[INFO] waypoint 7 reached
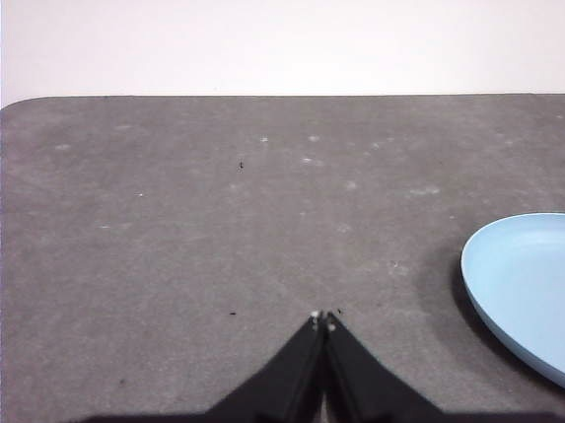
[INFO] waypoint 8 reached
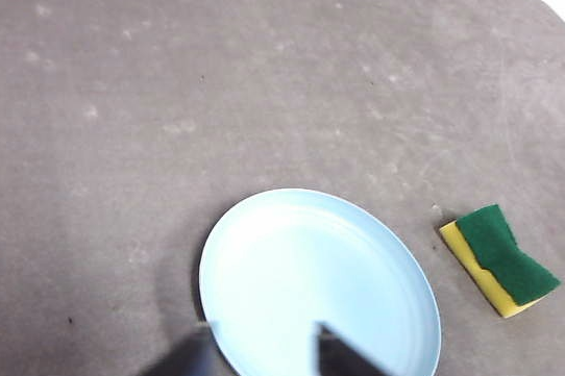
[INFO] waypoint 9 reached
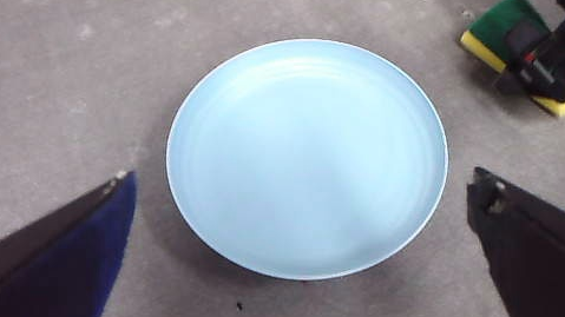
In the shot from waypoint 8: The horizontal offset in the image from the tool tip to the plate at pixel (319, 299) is 4.5 centimeters right.
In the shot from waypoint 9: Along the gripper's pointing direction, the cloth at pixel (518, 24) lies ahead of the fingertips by 27.9 centimeters.
